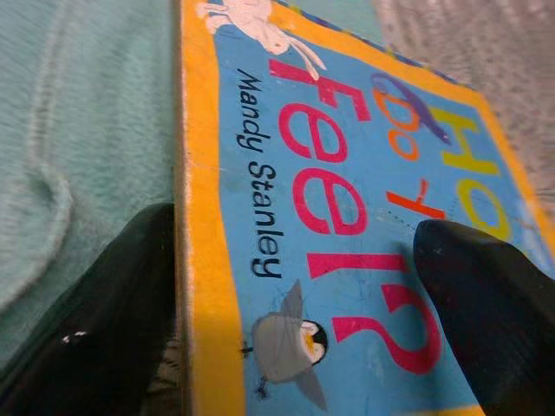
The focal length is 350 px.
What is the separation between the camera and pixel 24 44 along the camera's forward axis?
10.5 centimetres

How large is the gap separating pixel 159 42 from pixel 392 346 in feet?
0.434

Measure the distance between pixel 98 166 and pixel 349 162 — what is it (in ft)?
0.253

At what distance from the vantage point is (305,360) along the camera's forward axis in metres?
0.079

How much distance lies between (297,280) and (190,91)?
0.193 feet

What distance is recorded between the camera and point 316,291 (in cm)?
8.9

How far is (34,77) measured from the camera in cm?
10.3

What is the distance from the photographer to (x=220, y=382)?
68 mm

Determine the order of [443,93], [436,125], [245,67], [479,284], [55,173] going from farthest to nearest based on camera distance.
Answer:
1. [443,93]
2. [436,125]
3. [245,67]
4. [55,173]
5. [479,284]

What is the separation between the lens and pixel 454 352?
8.6 centimetres

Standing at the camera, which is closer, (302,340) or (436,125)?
(302,340)

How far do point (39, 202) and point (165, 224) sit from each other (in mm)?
33

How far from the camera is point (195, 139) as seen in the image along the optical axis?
0.090 m

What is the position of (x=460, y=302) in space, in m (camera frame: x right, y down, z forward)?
(0.041, 0.022, 0.080)

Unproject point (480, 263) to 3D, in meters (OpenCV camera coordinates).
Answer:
(0.041, 0.012, 0.071)

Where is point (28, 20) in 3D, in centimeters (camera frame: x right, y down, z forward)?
(-7.9, -5.8, 10.8)

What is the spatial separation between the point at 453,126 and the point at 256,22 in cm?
10.4

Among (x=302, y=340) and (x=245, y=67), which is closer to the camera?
(x=302, y=340)

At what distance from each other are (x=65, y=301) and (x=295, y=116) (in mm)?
81

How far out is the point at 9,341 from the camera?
74 mm

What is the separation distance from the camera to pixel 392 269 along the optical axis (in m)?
0.106

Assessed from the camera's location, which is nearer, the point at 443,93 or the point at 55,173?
the point at 55,173

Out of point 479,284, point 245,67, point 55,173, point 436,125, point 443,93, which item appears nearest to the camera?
point 479,284
